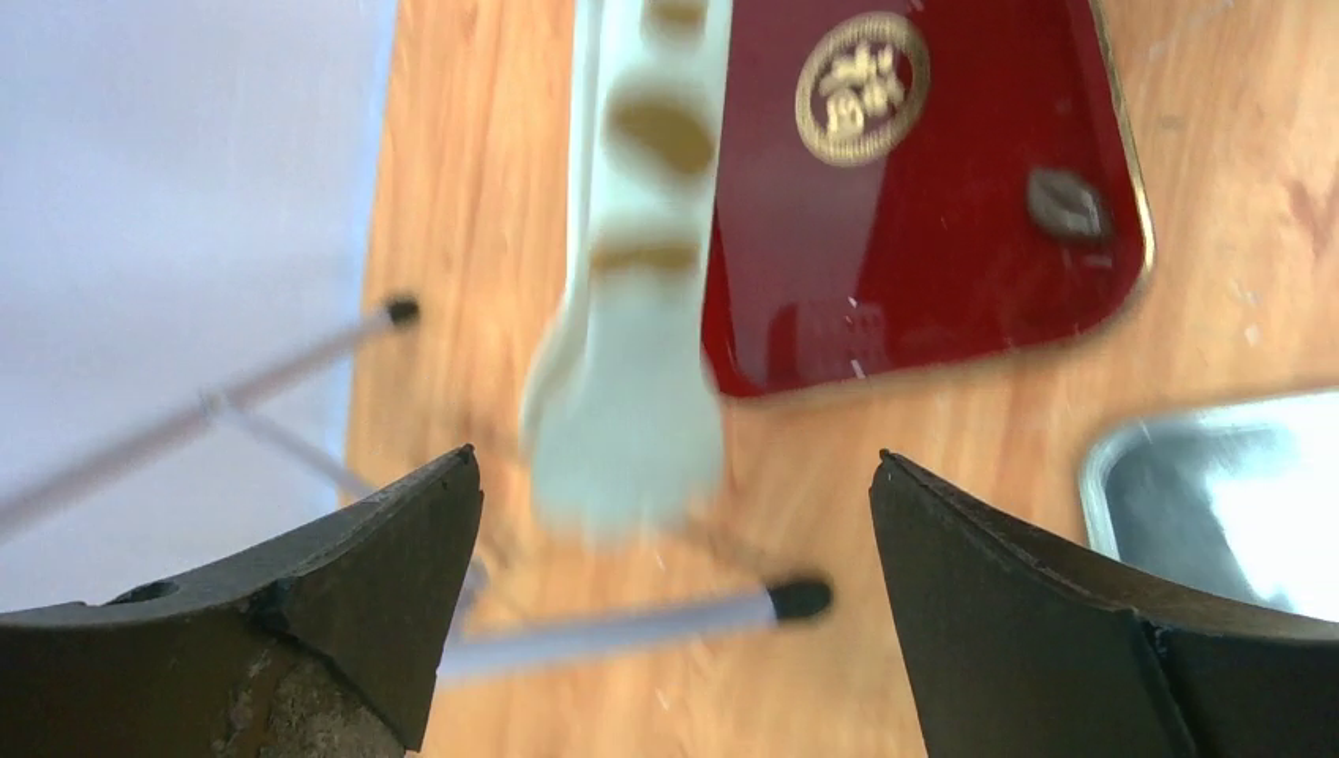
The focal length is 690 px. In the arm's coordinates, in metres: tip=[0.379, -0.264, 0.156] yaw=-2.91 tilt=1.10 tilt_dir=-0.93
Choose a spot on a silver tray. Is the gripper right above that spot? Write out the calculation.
Silver tray: pixel (1207, 482)
Where the gripper would land: (900, 453)
Offset right in the picture ≈ 0.093 m
Offset up in the picture ≈ -0.007 m
Picture right, in the arm's axes = (cos(yaw), sin(yaw)) = (cos(-2.91), sin(-2.91)) = (-0.973, -0.230)
Picture up, in the arm's axes = (-sin(yaw), cos(yaw)) = (0.230, -0.973)
Move = offset right × picture right + offset up × picture up = 0.093 × (-0.973, -0.230) + (-0.007) × (0.230, -0.973) = (-0.092, -0.015) m
Goal = tip + move = (0.379, -0.264) + (-0.092, -0.015) = (0.287, -0.279) m
Length of the move = √((-0.092)² + (-0.015)²) = 0.093 m
Lined up (within 0.02 m)? 0.093 ≥ 0.02, so no
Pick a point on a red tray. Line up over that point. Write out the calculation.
Red tray: pixel (889, 269)
Where the gripper would land: (900, 453)
Offset right in the picture ≈ -0.002 m
Offset up in the picture ≈ 0.070 m
Picture right, in the arm's axes = (cos(yaw), sin(yaw)) = (cos(-2.91), sin(-2.91)) = (-0.973, -0.230)
Picture up, in the arm's axes = (-sin(yaw), cos(yaw)) = (0.230, -0.973)
Move = offset right × picture right + offset up × picture up = -0.002 × (-0.973, -0.230) + 0.070 × (0.230, -0.973) = (0.018, -0.068) m
Goal = tip + move = (0.379, -0.264) + (0.018, -0.068) = (0.397, -0.332) m
Length of the move = √(0.018² + (-0.068)²) = 0.070 m
Already lined up (within 0.02 m)? 0.070 ≥ 0.02, so no
